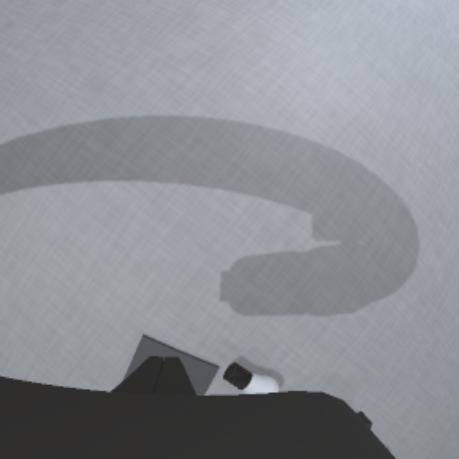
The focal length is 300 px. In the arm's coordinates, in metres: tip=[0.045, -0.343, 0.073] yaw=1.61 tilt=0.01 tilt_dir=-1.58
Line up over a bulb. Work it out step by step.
Bulb: at (249, 380)
Going straight down, the gripper lands at: (179, 295)
Offset right in the image ≈ 0.054 m
Offset up in the image ≈ -0.063 m
Image right, in the arm's axes = (cos(yaw), sin(yaw)) = (cos(1.61), sin(1.61)) = (-0.039, 0.999)
Image up, in the arm's axes = (-sin(yaw), cos(yaw)) = (-0.999, -0.039)
Move = offset right × image right + offset up × image up = 0.054 × (-0.039, 0.999) + (-0.063) × (-0.999, -0.039) = (0.061, 0.056) m
Goal = tip + move = (0.045, -0.343) + (0.061, 0.056) = (0.106, -0.287) m
Distance to move = √(0.061² + 0.056²) = 0.083 m
Lined up to begin with (within 0.02 m)? 0.083 ≥ 0.02, so no
